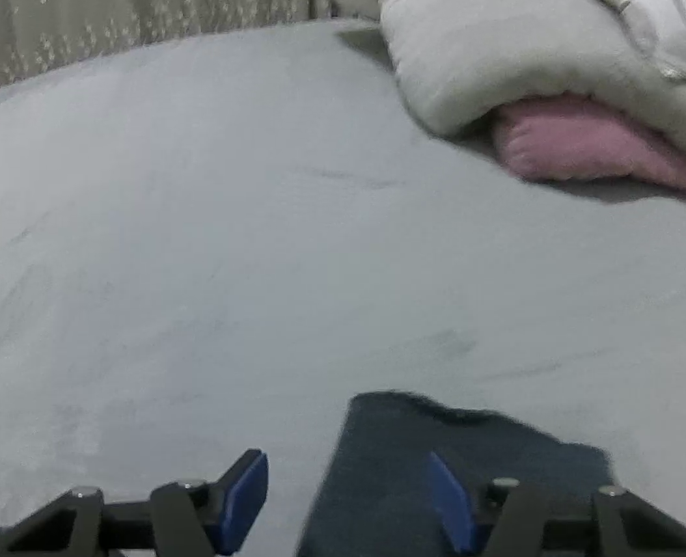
Of the spot at [173, 375] and the spot at [182, 73], the one farther from the camera is the spot at [182, 73].
The distance between the camera and the spot at [125, 318] comes out to 331 mm.
From where the picture was taken, the spot at [90, 38] is about 1958 mm away.
The camera is separated from the spot at [321, 407] by 265 mm.
The spot at [293, 293] sits 343 mm from the camera.
Relative to the camera, the spot at [226, 306] sits at a depth of 335 mm.
Taking depth into account, the spot at [90, 38] and the spot at [293, 293] are 2368 mm apart.
The distance separating the spot at [226, 306] and the spot at [182, 73] is roughly 756 mm.
